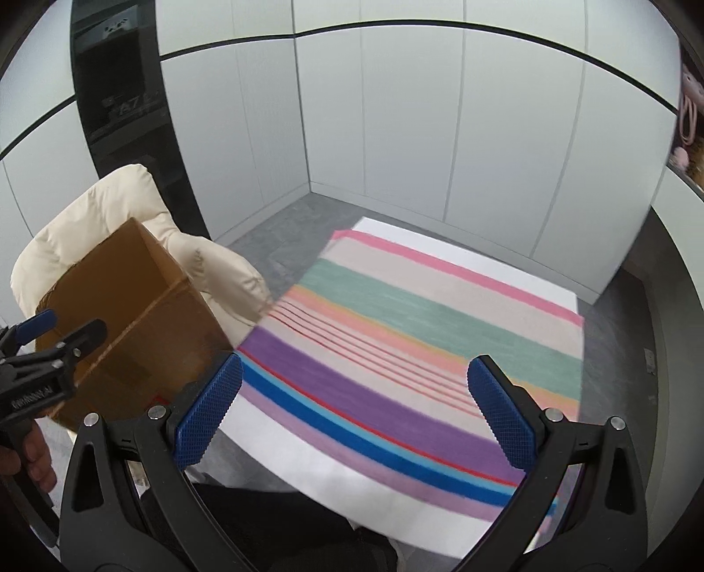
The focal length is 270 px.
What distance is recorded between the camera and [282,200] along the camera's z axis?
1.544 m

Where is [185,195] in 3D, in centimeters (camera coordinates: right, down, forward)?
(-75.4, -36.4, 101.4)

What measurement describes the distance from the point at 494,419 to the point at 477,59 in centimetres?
113.8

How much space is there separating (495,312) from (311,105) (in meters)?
1.395

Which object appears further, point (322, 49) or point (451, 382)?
point (322, 49)

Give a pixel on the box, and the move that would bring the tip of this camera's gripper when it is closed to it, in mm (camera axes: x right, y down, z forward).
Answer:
[132, 326], offset (-251, 20, 99)

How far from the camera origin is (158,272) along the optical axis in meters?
0.481

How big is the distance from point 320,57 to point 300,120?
414 mm

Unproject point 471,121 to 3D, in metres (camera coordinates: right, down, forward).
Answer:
(0.475, -0.622, 0.882)

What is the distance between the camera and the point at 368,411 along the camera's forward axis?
1.082ft

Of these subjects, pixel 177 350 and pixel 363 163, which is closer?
pixel 177 350

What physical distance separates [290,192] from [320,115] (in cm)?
51.2

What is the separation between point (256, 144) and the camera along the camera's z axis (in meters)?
1.213

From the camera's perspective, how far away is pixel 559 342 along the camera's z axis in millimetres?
374

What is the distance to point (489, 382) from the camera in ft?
0.276

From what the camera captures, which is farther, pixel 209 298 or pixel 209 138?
pixel 209 138

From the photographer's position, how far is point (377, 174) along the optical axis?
1339 mm

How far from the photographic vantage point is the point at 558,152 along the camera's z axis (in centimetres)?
72.5
